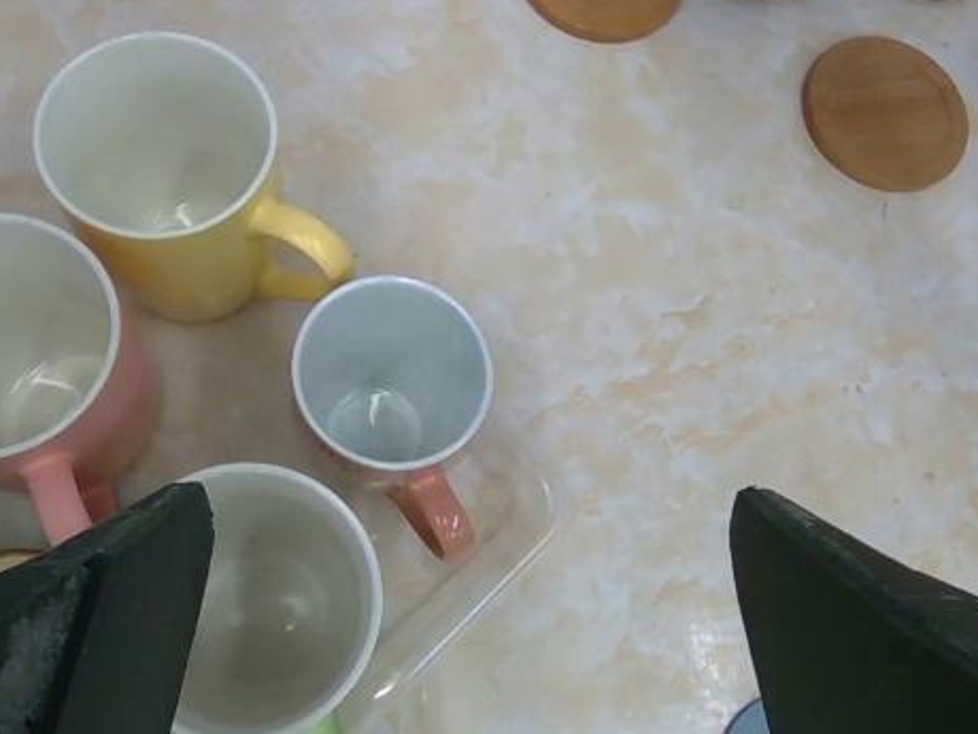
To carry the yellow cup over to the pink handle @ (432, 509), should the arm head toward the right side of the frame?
yes
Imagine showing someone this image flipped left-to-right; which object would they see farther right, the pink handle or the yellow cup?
the yellow cup
